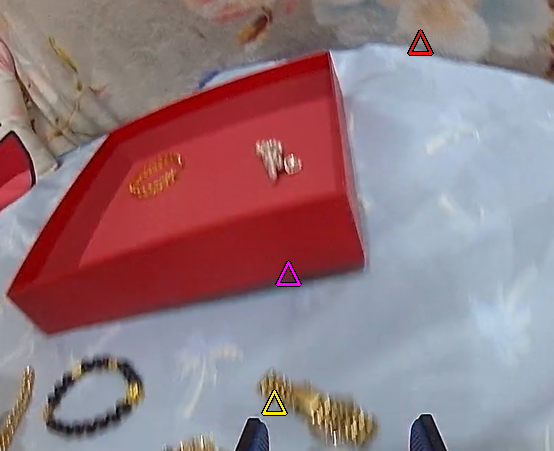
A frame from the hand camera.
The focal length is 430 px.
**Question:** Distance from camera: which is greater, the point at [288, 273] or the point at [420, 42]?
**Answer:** the point at [420, 42]

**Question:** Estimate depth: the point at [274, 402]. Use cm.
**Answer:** 18.6 centimeters

